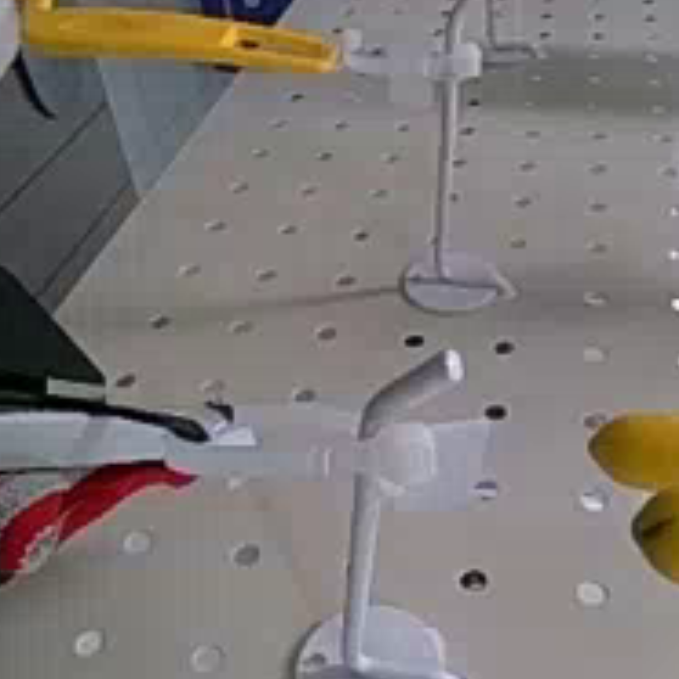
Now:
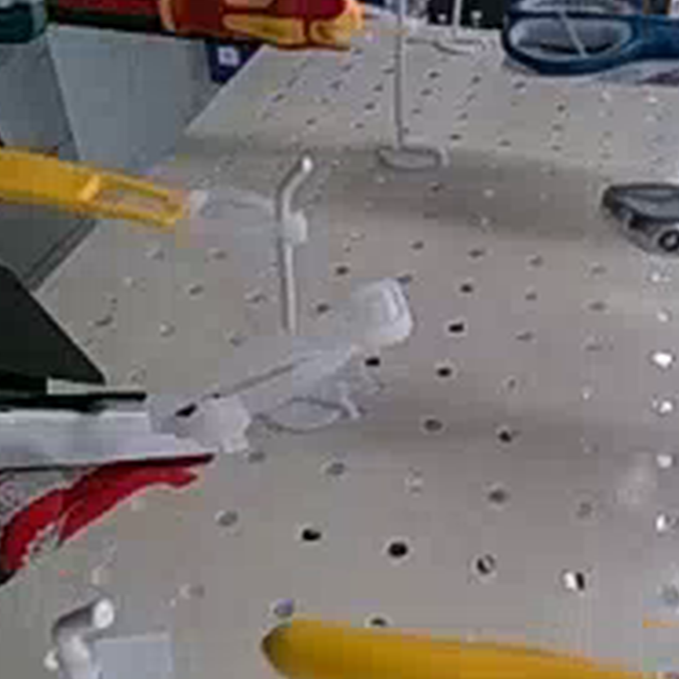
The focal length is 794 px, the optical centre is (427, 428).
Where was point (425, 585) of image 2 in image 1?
hidden
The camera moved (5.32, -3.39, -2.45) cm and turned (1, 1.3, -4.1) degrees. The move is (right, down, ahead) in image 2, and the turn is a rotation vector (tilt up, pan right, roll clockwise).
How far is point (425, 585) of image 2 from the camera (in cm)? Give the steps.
Match in image 1: hidden, so can't triangulate
Estimated depth ~ 24.7 cm
